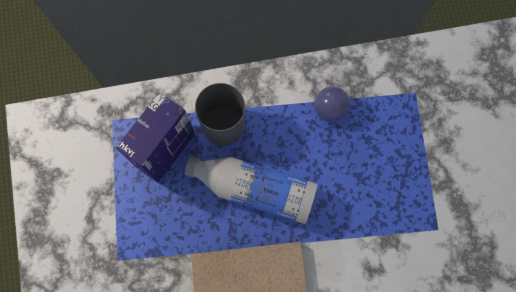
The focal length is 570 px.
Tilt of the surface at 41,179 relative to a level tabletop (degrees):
0°
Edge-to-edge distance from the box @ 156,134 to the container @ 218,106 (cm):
1.2 cm
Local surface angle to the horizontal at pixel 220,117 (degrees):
0°
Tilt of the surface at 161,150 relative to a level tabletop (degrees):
90°
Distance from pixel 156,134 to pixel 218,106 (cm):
16.5 cm
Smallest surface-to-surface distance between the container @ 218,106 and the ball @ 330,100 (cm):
11.0 cm
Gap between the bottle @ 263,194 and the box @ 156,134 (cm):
2.3 cm
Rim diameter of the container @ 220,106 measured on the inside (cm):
6.9 cm
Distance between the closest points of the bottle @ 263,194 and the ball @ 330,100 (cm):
10.0 cm
